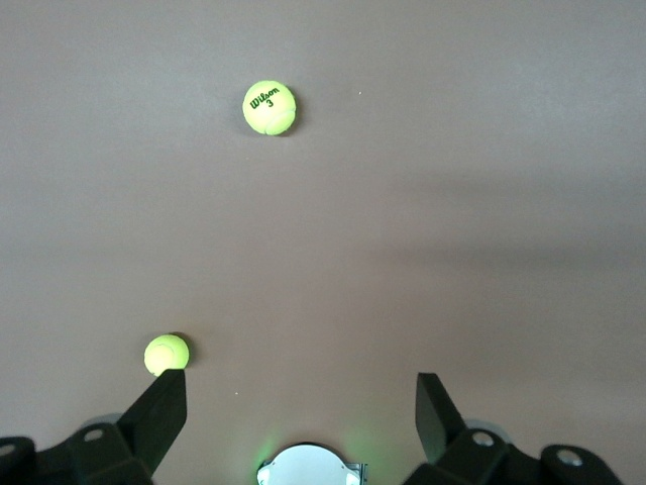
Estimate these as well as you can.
the ball at [270, 103] side relative to gripper (left/right): left
gripper advance to level with the ball at [270, 103] (inches): 14
Gripper-view vertical move to the ball at [270, 103]: up
